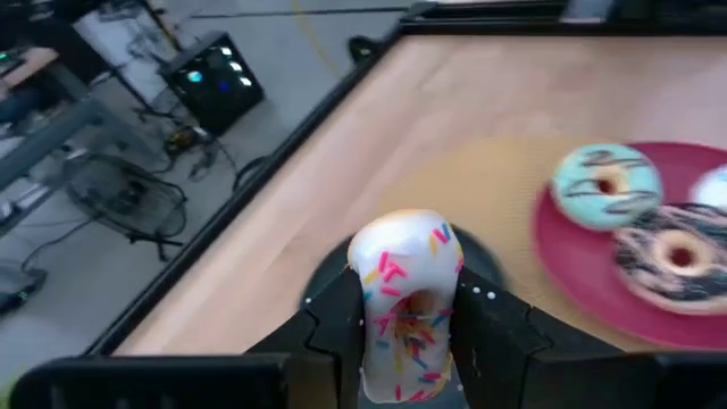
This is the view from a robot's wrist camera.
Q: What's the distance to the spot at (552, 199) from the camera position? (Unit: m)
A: 0.356 m.
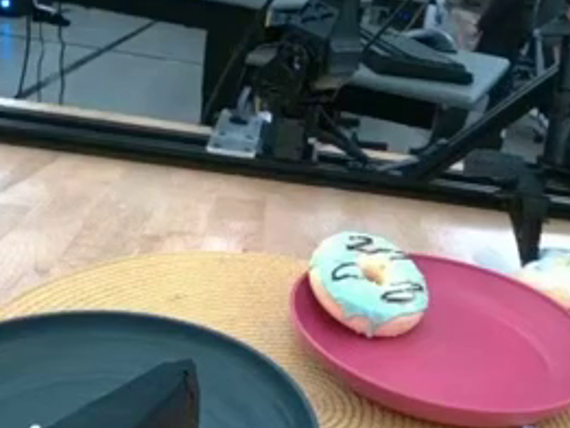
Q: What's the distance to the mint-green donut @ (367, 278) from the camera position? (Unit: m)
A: 0.446 m.
